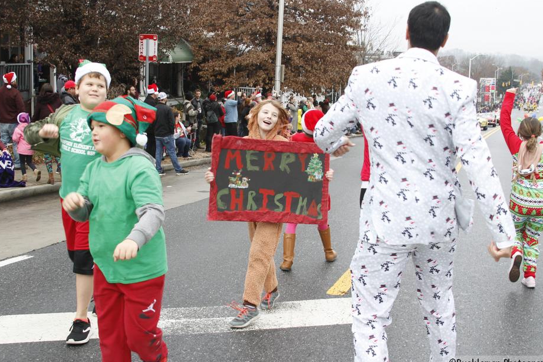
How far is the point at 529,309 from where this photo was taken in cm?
496

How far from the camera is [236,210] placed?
4732 mm

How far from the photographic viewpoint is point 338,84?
1130 inches

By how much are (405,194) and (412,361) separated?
1.65 m

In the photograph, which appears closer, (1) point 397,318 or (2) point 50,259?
(1) point 397,318

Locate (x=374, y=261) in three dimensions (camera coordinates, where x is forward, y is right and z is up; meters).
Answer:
(2.82, 0.49, -0.38)

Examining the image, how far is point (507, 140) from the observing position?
5817 mm

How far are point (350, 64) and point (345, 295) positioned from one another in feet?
82.9

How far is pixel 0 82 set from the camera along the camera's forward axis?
59.1 ft

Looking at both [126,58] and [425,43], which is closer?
[425,43]

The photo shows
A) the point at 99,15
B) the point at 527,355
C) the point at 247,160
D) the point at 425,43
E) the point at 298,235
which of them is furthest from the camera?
the point at 99,15

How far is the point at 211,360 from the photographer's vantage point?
386 cm

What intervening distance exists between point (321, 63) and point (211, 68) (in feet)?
16.2

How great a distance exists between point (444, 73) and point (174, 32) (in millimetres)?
14148

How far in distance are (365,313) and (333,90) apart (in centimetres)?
3225

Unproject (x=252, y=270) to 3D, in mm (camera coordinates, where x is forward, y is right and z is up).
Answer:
(4457, -141, -672)

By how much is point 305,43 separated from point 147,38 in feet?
43.9

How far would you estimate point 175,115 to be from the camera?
52.6 ft

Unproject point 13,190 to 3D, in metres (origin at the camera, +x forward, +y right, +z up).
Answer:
(10.23, -4.42, -0.16)

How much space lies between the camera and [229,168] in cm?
476

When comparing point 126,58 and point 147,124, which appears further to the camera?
point 126,58

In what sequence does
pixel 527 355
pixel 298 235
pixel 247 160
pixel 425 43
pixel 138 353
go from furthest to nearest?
pixel 298 235 > pixel 247 160 > pixel 527 355 > pixel 138 353 > pixel 425 43

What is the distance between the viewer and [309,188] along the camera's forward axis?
4.89m
